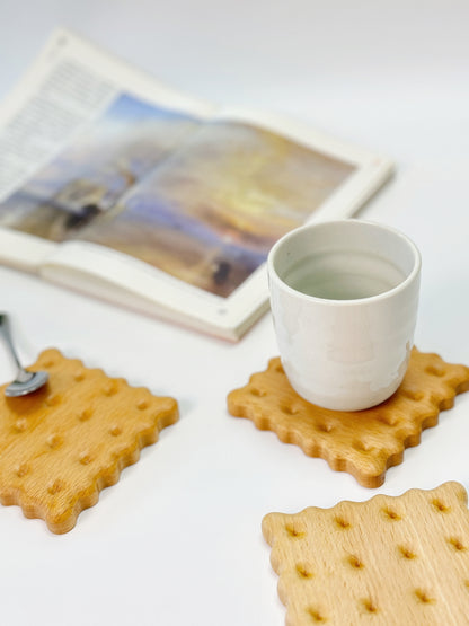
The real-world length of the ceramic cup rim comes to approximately 78 millimetres.
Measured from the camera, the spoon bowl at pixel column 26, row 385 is 756 millimetres away.
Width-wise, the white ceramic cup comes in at 75 millimetres.
